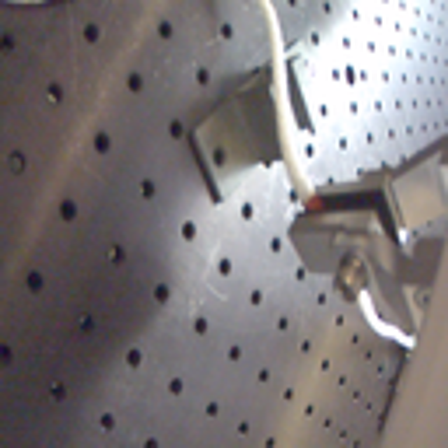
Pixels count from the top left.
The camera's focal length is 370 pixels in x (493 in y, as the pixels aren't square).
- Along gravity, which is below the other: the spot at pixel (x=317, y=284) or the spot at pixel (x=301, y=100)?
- The spot at pixel (x=317, y=284)
